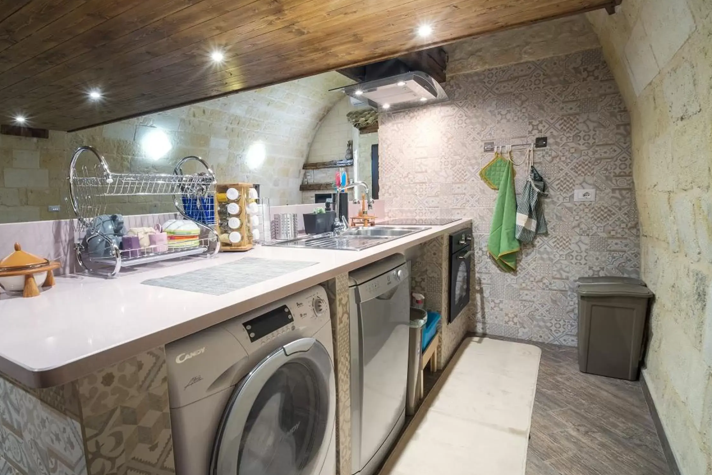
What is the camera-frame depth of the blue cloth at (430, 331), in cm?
222.1
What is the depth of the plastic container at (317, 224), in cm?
240.4
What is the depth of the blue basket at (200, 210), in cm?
181.9
